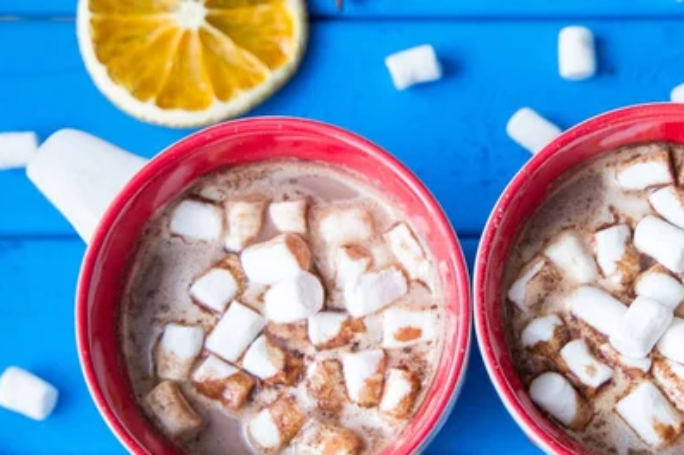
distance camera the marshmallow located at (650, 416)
40.8 centimetres from the camera.
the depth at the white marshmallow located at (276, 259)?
Its depth is about 40.9 centimetres.
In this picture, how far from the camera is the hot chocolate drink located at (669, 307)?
It's 41.0 centimetres away.
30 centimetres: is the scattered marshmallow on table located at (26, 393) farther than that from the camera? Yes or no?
yes
